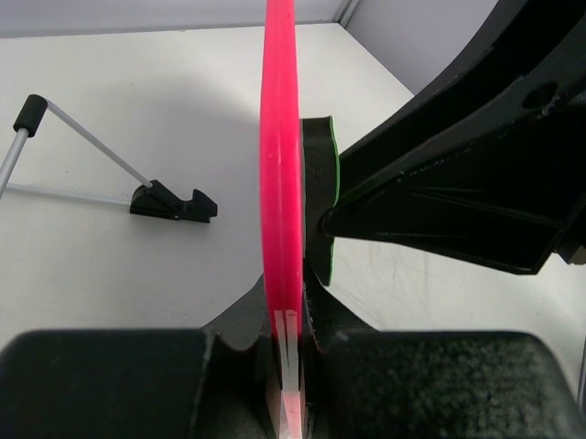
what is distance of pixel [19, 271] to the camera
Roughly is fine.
25 cm.
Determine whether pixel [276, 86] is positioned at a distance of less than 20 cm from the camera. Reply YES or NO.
YES.
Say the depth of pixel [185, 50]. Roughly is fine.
48 cm.
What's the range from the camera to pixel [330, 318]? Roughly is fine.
9 cm.
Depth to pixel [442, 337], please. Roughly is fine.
3 cm.
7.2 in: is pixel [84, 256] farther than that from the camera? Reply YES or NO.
YES.
